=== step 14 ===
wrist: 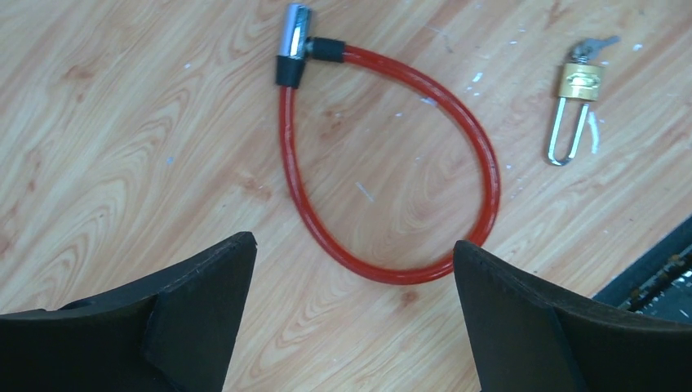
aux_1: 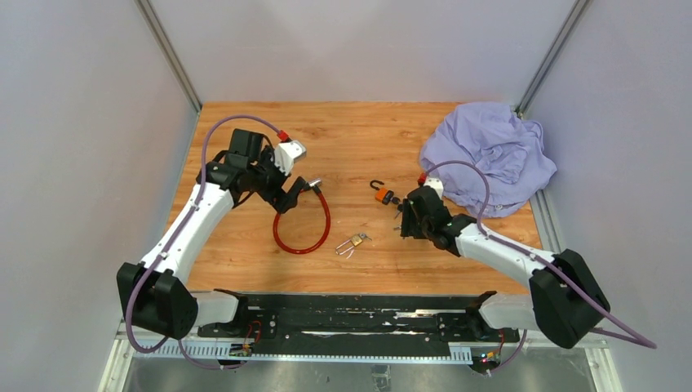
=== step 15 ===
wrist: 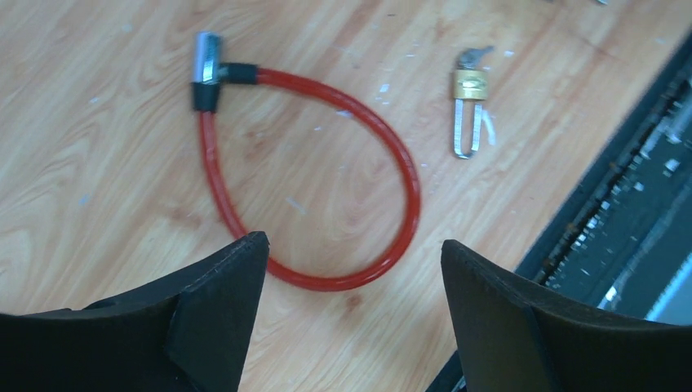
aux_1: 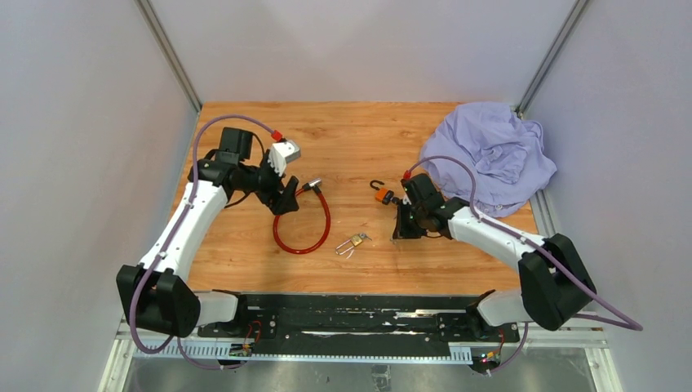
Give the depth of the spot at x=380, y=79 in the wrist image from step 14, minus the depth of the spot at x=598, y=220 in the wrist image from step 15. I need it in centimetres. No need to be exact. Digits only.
-7
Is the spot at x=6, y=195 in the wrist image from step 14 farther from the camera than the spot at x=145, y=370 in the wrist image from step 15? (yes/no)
yes
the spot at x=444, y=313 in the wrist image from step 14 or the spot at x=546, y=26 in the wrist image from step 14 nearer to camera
spot at x=546, y=26 in the wrist image from step 14
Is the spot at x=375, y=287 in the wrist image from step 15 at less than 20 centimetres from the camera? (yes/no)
no
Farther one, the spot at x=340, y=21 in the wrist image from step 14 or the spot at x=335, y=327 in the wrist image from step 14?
spot at x=335, y=327 in the wrist image from step 14
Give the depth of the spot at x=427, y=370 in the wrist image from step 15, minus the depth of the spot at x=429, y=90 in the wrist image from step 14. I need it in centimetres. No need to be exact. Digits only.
6
